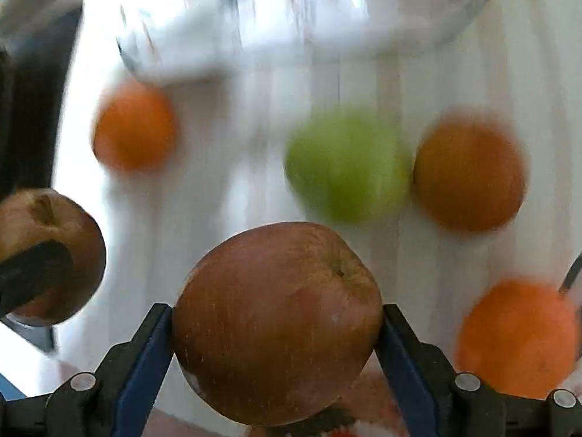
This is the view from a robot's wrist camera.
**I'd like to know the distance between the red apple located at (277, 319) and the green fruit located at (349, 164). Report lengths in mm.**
The red apple located at (277, 319) and the green fruit located at (349, 164) sit about 86 mm from each other.

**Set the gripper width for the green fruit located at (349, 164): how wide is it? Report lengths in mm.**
To grasp the green fruit located at (349, 164), the gripper must open about 61 mm.

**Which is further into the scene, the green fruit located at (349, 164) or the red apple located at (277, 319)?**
Out of the green fruit located at (349, 164) and the red apple located at (277, 319), the one further from the camera is the green fruit.

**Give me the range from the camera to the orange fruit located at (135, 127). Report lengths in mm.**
The depth of the orange fruit located at (135, 127) is 214 mm.

